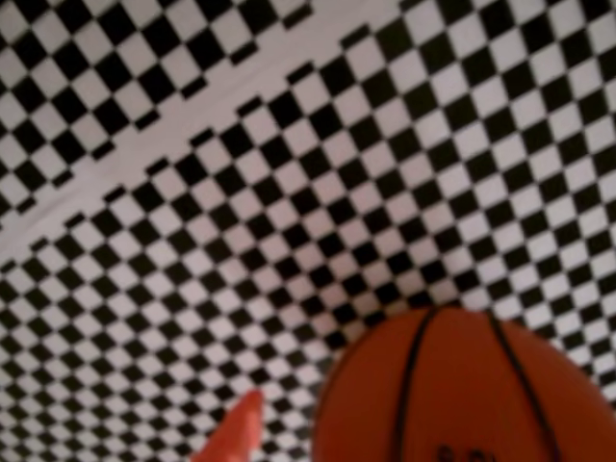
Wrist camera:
Depth of point 384,75 from the viewer? (in centimetres) 8 cm.
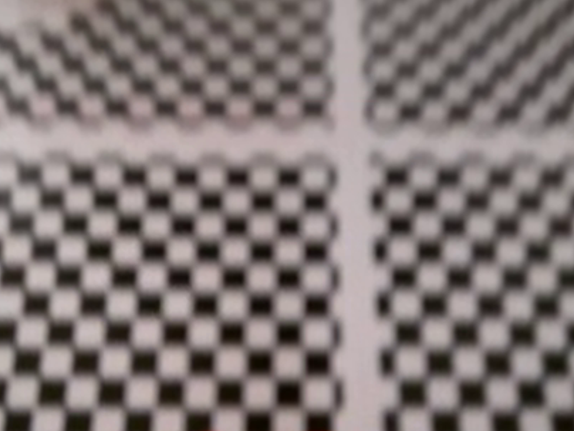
Depth of point 105,423 from the viewer? (in centimetres) 11 cm.
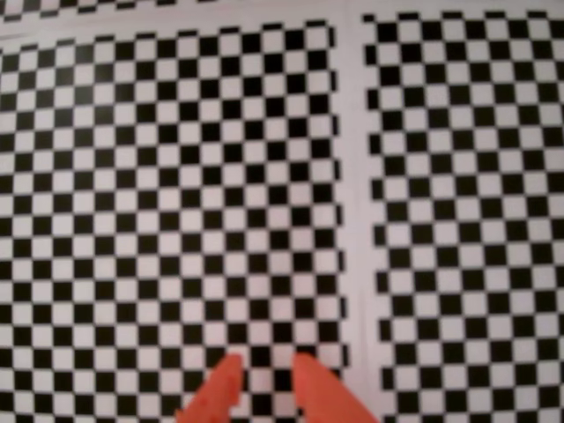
Depth of point 52,195 from the viewer? (in centimetres) 9 cm.
